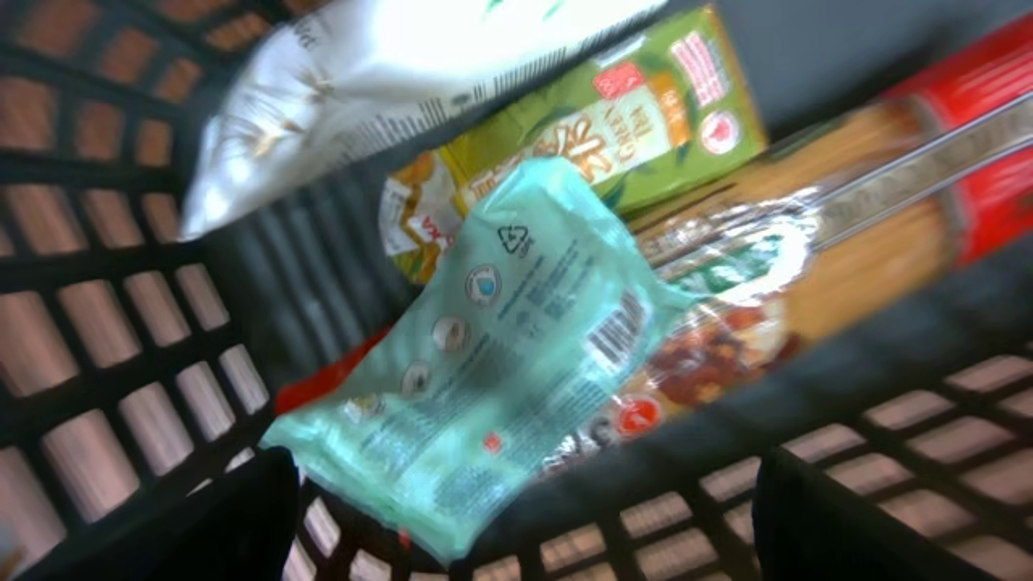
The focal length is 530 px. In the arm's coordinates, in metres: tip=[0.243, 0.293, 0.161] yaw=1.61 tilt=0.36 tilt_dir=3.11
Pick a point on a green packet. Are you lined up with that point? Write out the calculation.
Green packet: pixel (543, 313)
Spot straight below the gripper: (508, 376)
Error right in the image ~ 0.010 m
Error up in the image ~ 0.021 m
Image right, in the arm's axes = (cos(yaw), sin(yaw)) = (cos(1.61), sin(1.61)) = (-0.039, 0.999)
Image up, in the arm's axes = (-sin(yaw), cos(yaw)) = (-0.999, -0.039)
Move = error right * image right + error up * image up = 0.010 * (-0.039, 0.999) + 0.021 * (-0.999, -0.039) = (-0.021, 0.009) m
Goal = tip + move = (0.243, 0.293) + (-0.021, 0.009) = (0.222, 0.302) m
Length of the move = sqrt((-0.021)**2 + 0.009**2) = 0.023 m
Lined up (within 0.02 m)? 0.023 >= 0.02, so no
